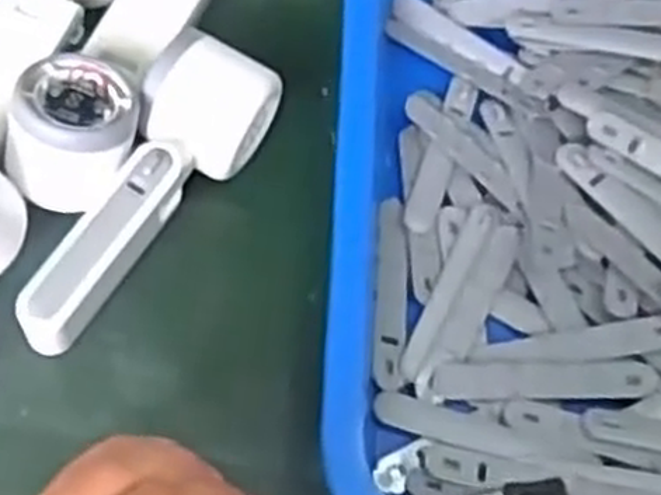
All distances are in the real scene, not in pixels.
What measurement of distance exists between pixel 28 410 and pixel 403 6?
29.1 cm

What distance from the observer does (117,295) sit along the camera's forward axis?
466 millimetres

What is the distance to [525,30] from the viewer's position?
1.793ft

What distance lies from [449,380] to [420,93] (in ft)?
0.494

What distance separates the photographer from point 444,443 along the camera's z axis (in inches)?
18.01

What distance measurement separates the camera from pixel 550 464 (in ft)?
1.491

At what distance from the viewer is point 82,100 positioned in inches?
17.65

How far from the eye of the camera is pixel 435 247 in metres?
0.498

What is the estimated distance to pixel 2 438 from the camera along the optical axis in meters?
0.441

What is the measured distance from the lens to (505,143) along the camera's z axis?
528mm

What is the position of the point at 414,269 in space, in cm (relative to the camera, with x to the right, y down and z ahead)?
(3.6, 0.9, 49.2)

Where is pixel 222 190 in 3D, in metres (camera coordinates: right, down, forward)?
(-0.054, -0.029, 0.495)

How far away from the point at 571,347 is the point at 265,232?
14.6 cm

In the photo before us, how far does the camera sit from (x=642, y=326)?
1.602 ft

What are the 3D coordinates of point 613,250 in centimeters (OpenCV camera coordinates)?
(12.6, 0.0, 49.9)
